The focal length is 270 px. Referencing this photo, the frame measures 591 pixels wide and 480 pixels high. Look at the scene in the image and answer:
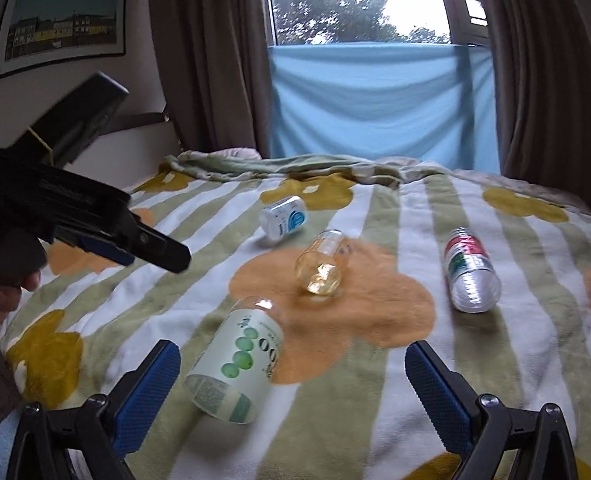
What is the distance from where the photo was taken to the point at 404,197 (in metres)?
0.602

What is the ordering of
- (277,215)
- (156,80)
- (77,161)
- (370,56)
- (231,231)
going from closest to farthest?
1. (277,215)
2. (231,231)
3. (77,161)
4. (370,56)
5. (156,80)

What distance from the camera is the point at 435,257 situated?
375mm

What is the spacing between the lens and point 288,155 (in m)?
1.339

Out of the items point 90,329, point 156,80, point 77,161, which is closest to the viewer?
point 90,329

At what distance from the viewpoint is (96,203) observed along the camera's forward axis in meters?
0.106

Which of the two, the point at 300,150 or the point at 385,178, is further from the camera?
the point at 300,150

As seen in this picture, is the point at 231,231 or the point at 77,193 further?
the point at 231,231

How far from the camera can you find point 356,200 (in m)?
0.622

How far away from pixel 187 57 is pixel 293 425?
1.505 metres

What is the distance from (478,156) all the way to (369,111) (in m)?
0.556

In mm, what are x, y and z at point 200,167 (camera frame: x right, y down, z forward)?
(-351, -276, 937)

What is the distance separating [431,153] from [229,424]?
49.71 inches

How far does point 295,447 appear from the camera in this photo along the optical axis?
0.155 m

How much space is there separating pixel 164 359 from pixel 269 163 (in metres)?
0.877

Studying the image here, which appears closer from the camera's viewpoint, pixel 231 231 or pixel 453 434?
pixel 453 434

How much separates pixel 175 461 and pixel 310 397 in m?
0.130

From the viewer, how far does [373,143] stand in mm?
1158

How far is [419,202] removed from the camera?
55.6 centimetres

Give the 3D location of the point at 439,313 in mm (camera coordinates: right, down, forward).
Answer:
(167, 80, 268)

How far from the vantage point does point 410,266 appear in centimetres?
36.2

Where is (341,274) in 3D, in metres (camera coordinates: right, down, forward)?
(0.060, 0.044, 0.339)

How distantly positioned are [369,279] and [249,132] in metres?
1.022
